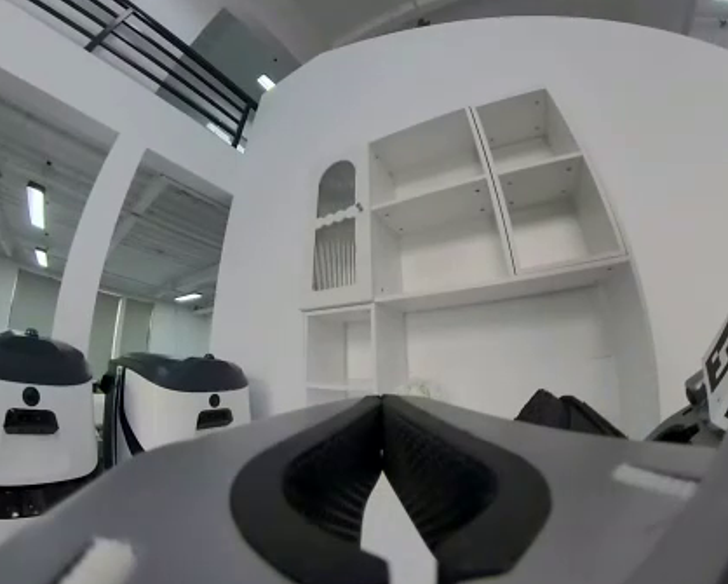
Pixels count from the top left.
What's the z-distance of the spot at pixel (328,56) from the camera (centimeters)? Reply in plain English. About 192.2 cm.
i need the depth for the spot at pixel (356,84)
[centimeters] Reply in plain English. 152.6 cm.
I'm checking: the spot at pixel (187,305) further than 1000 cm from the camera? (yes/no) no
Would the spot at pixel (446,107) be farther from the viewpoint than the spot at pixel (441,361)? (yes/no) yes
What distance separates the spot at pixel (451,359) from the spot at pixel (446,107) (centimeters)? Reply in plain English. About 117.6 cm, straight-line.
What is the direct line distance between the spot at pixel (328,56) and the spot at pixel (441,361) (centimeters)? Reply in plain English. 272.2 cm
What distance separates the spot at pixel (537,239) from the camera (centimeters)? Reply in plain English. Around 77.5 cm.
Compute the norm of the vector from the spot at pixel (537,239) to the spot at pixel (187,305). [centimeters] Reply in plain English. About 703.3 cm.
